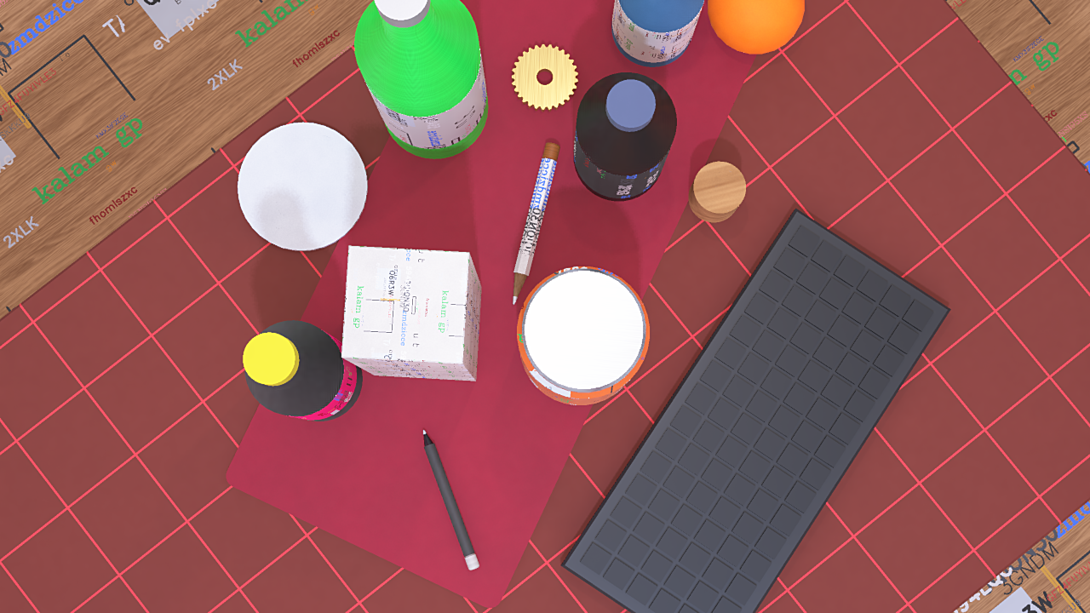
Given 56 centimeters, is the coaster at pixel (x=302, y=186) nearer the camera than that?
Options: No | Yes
No

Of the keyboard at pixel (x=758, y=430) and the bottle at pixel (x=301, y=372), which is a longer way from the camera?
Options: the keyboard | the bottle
the keyboard

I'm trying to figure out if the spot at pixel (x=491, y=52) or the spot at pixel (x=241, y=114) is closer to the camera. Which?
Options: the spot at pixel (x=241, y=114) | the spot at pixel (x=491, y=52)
the spot at pixel (x=491, y=52)

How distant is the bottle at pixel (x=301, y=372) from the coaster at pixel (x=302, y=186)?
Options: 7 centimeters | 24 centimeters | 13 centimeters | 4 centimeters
24 centimeters

